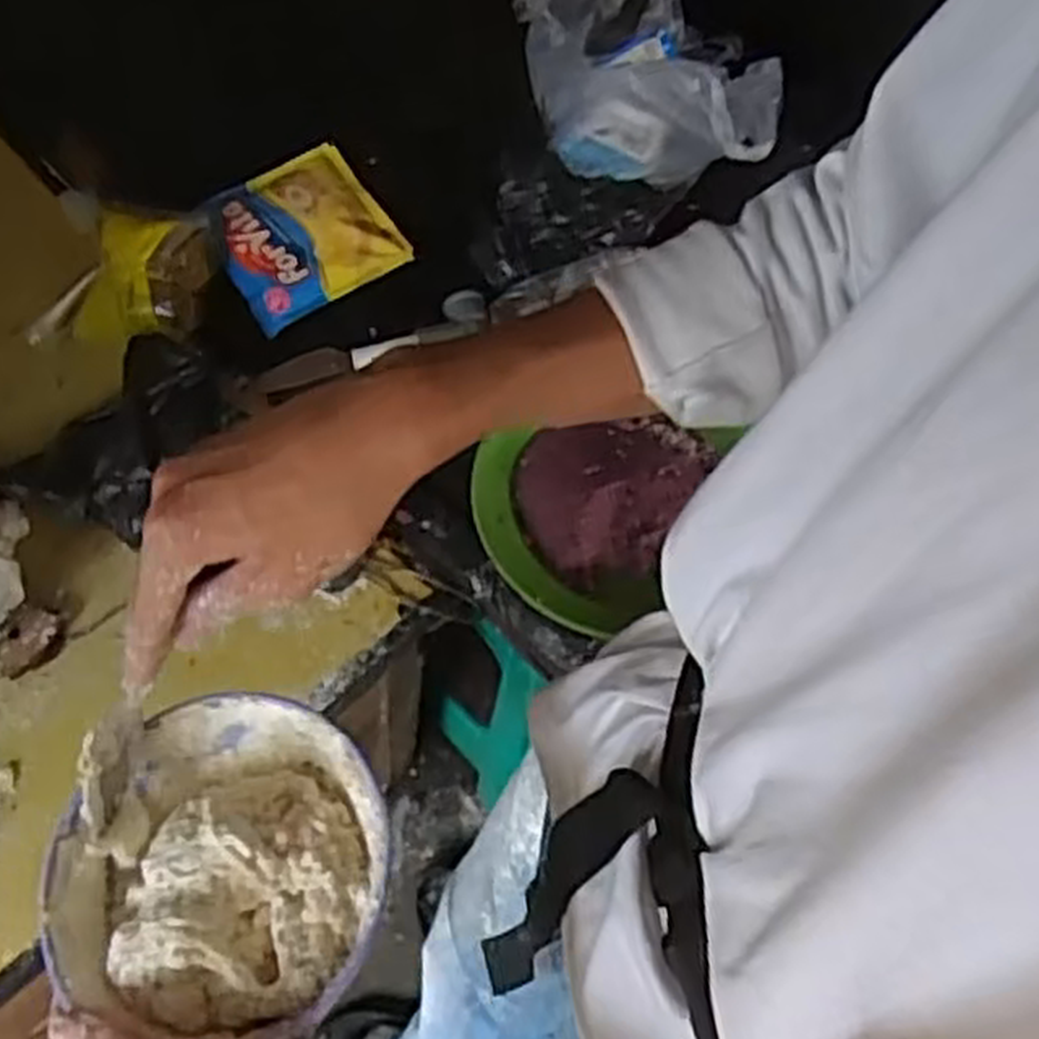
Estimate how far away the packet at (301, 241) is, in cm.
90.1
